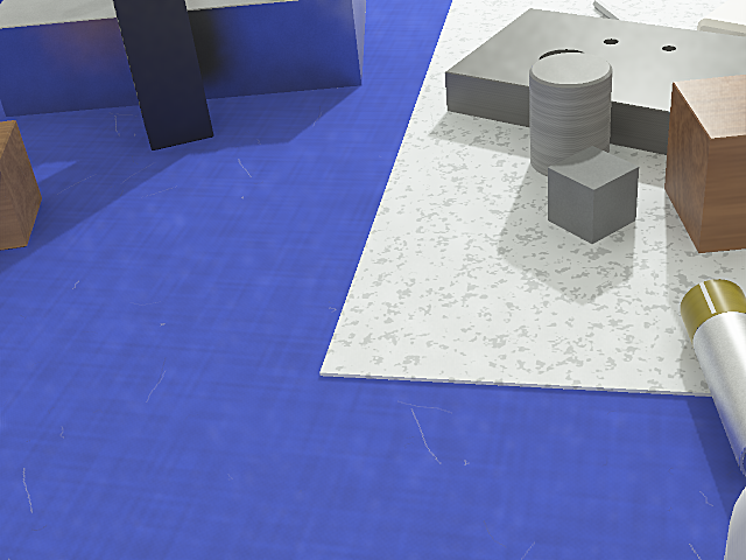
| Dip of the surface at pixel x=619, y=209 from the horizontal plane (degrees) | 90 |
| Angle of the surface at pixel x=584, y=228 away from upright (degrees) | 0 |
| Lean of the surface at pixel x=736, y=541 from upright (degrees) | 18 |
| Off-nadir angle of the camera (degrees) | 55 |
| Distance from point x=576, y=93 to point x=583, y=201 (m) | 0.05 |
